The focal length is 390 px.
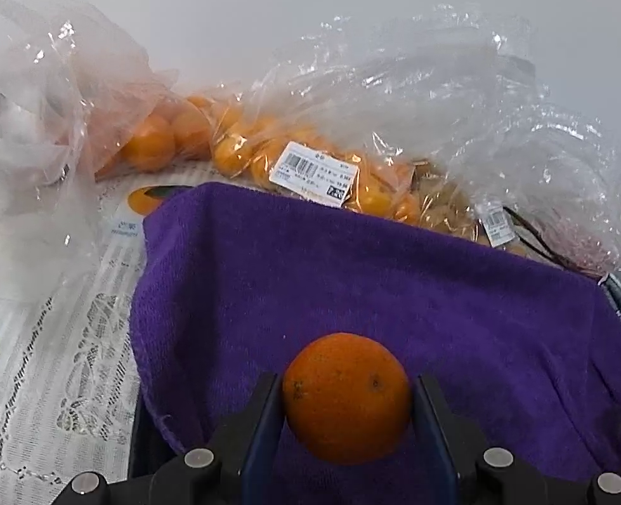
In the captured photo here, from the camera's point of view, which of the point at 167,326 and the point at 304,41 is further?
the point at 304,41

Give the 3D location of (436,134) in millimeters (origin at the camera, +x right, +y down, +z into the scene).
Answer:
(110, -106, 323)

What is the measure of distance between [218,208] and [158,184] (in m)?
0.086

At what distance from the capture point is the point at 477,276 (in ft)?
0.827

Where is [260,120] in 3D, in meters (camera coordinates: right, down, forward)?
(-0.040, -0.102, 0.289)

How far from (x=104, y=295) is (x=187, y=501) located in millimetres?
141

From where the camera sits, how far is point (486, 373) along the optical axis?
0.657 ft

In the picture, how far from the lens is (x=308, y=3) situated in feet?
0.965

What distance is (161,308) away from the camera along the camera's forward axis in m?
0.139

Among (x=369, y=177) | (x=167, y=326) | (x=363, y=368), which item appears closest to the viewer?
(x=363, y=368)

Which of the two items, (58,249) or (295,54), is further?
(295,54)

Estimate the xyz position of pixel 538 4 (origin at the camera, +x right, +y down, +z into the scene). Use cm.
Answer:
(22.4, -26.4, 28.9)

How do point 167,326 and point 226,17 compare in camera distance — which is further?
point 226,17

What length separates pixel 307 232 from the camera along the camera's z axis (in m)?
0.219

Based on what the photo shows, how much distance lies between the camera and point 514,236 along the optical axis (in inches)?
11.94

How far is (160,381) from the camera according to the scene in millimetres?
117

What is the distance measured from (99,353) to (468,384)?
7.37 inches

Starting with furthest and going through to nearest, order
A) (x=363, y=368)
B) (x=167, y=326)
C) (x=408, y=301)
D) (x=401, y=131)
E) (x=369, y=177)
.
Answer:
1. (x=401, y=131)
2. (x=369, y=177)
3. (x=408, y=301)
4. (x=167, y=326)
5. (x=363, y=368)

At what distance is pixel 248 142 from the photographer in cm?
28.3

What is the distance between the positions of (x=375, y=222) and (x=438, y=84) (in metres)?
0.183

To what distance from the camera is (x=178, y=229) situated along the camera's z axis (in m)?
0.175

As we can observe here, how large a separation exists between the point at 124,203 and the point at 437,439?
8.84 inches

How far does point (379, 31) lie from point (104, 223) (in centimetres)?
27.3
